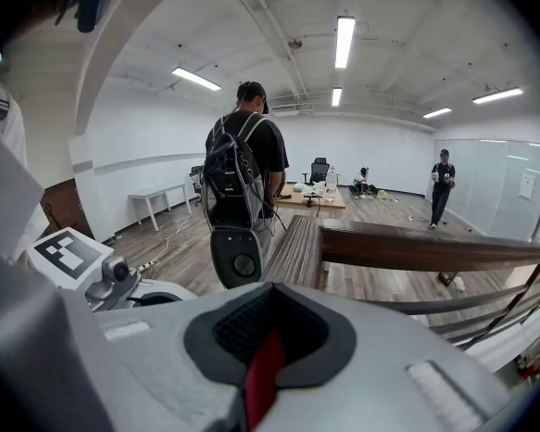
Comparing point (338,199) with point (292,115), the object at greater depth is point (292,115).
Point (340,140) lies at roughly 14 feet from the camera.
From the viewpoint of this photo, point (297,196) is 4 feet away.
